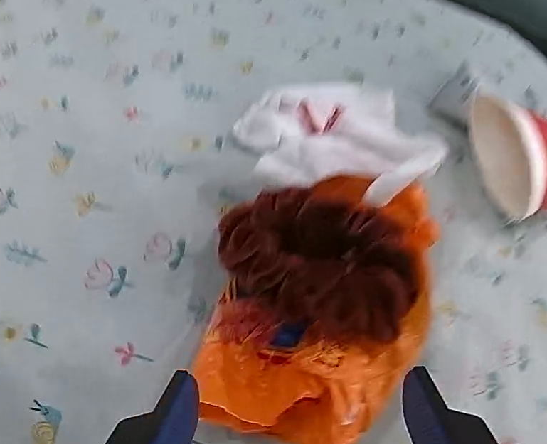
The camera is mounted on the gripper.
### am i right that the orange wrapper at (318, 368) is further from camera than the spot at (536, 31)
no

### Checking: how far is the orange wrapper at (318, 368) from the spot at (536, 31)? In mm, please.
approximately 897 millimeters

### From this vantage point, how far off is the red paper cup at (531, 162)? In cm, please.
approximately 22.9 centimeters

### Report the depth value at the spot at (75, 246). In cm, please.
approximately 19.3 centimeters

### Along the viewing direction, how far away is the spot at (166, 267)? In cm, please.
approximately 19.8 centimeters

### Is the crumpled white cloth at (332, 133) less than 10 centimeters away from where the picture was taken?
no

